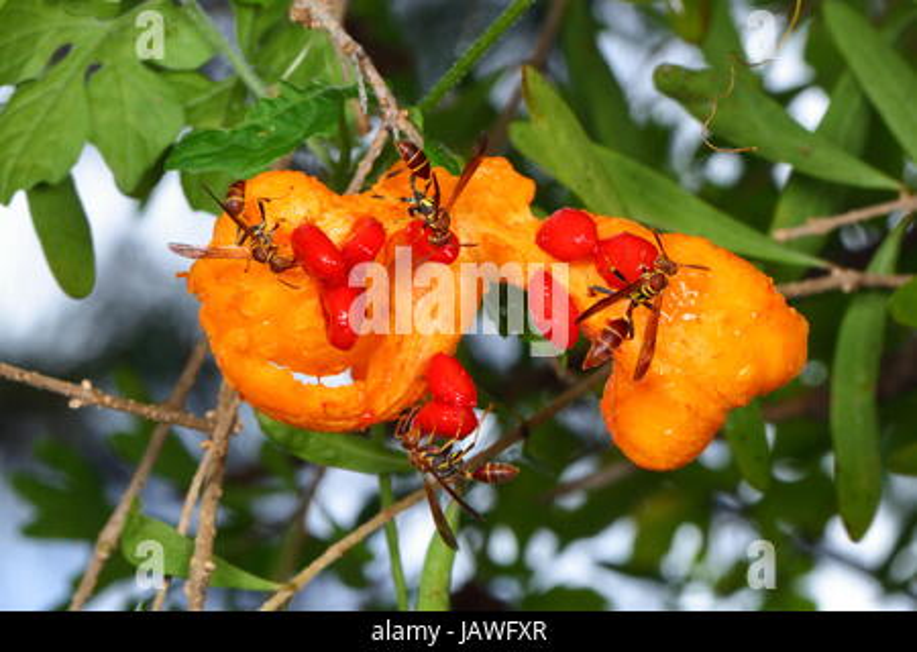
Prompt: Which is closer to where the photo was taken from, the brown branch located at column 420, row 492 or the wasp located at column 636, row 298?
Response: wasp

Prompt: distance camera the split open fruit
Give it in millimeters. Just the number.
Response: 284

Prompt: Which is further off, the red seed located at column 551, row 314 or the green leaf located at column 858, row 400?
Response: green leaf

Prompt: which is deeper the wasp wing located at column 649, row 339 or the spot at pixel column 21, row 115
Response: spot at pixel column 21, row 115

Prompt: Tell me: the spot at pixel column 761, row 339 or the spot at pixel column 860, row 516, which is nearer the camera?
Response: spot at pixel column 761, row 339

